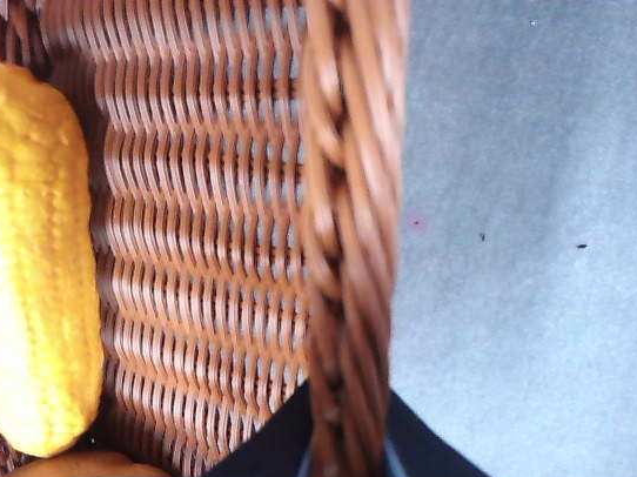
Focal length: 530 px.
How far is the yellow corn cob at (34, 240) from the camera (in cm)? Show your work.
Actual size ~ 13.8 cm
Endpoints: (34, 78), (34, 456)
Size in the image = 456 - 78 = 378 px
Depth = focal length * actual size / size in the image = 530 * 13.8 / 378 = 19.3 cm
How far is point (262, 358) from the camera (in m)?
0.18
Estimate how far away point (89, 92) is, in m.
0.20
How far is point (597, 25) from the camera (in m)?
0.28
